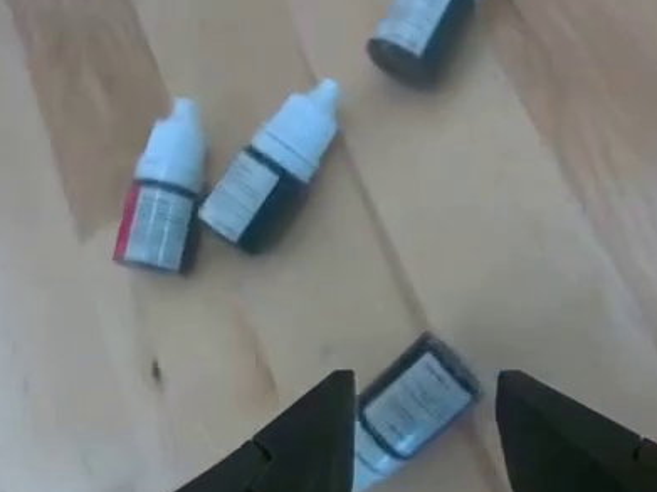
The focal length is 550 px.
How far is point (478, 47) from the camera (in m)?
0.138
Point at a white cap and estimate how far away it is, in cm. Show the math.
Location: (293, 140)
Edge pixels: (278, 164), (336, 83)
Apparent span = √((336 - 278)² + (164 - 83)²) = 100 px
Physical span ≈ 2.6 cm
Depth = focal length × physical span / apparent span = 550 × 2.6 / 100 = 14.3 cm
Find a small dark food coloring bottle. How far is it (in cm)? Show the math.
Location: (419, 395)
Edge pixels: (370, 387), (425, 444)
Apparent span = √((425 - 370)² + (444 - 387)²) = 79 px
Physical span ≈ 1.7 cm
Depth = focal length × physical span / apparent span = 550 × 1.7 / 79 = 11.8 cm
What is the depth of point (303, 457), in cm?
7.0
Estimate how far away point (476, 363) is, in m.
0.128
